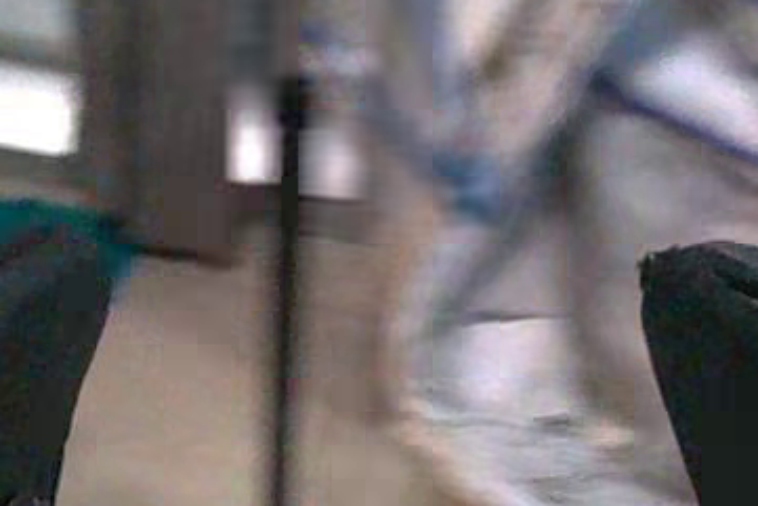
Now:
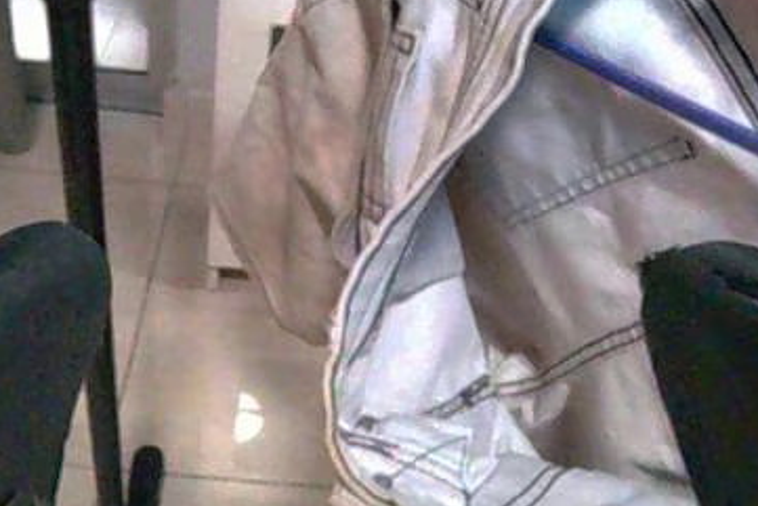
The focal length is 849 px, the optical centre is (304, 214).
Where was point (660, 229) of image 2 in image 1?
out of view
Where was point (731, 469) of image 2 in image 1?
on the gripper
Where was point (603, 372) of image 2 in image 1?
out of view
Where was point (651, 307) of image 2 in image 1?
on the gripper
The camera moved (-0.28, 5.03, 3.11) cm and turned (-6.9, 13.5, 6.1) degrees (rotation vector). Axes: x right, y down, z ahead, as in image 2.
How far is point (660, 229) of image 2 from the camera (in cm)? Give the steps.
Same point in image 1: out of view, so can't triangulate
Depth ≈ 32.4 cm
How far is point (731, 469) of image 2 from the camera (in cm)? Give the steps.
Same point in image 1: it moves with the camera, so can't triangulate
Depth ≈ 8.2 cm
